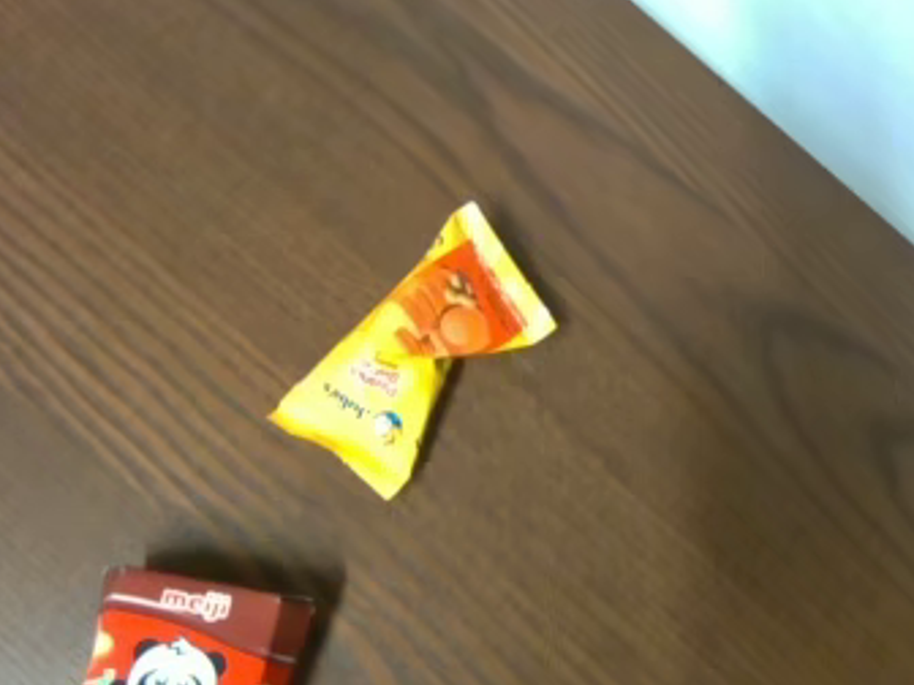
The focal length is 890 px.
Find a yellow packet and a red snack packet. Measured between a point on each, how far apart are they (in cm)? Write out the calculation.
Yellow packet: pixel (463, 311), depth ≈ 37.6 cm
Red snack packet: pixel (197, 651), depth ≈ 31.4 cm
Gap in the image plane ≈ 15.9 cm
Depth gap = 37.6 − 31.4 = 6.2 cm
Total distance = √(gap in the image plane² + depth gap²) = √(15.9² + 6.2²) = 17.1 cm
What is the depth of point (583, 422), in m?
0.41
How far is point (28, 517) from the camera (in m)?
0.35
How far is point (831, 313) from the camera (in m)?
0.45
